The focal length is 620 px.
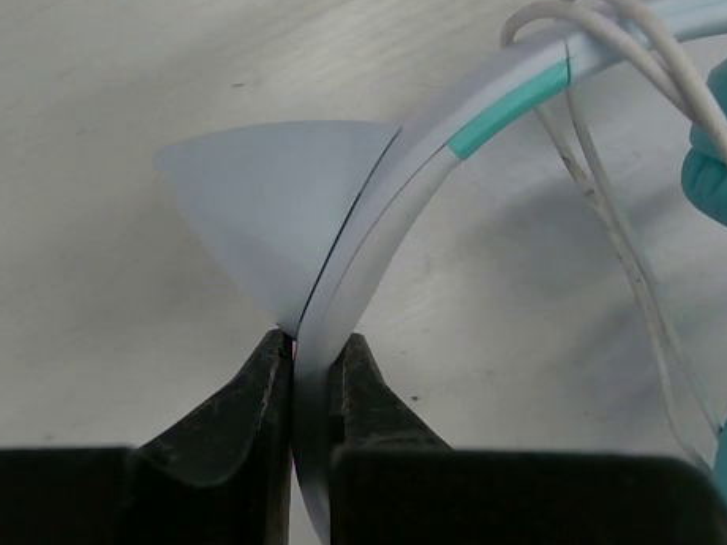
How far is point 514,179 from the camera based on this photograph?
24.3cm

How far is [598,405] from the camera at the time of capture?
0.893 feet

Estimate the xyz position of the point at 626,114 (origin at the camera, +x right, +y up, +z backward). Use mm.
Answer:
(101, 61, -241)

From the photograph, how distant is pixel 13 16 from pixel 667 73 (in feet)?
0.69

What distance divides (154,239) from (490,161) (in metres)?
0.13

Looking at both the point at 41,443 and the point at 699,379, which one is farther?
the point at 699,379

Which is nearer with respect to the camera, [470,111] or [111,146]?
[470,111]

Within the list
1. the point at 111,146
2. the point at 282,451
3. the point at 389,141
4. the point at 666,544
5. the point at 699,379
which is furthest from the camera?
the point at 699,379

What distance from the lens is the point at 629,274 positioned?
0.846 ft

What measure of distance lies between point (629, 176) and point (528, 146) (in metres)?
0.04

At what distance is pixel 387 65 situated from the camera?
0.23 metres

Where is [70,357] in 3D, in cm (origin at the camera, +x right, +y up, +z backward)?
(-11.8, -3.4, -24.3)

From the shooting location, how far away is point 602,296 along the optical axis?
0.26 m

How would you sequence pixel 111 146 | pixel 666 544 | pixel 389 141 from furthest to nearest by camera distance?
pixel 111 146
pixel 389 141
pixel 666 544

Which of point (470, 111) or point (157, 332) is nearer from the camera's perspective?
point (470, 111)

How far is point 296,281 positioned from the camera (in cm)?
11.8

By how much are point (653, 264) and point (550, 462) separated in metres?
0.25

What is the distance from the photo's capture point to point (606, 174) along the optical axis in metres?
0.25

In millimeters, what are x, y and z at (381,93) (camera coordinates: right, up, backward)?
(7, 66, -230)

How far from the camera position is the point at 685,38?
3.97 inches

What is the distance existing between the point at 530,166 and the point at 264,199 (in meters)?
0.15

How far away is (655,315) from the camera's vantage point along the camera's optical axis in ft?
0.86

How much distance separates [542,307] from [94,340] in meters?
0.18
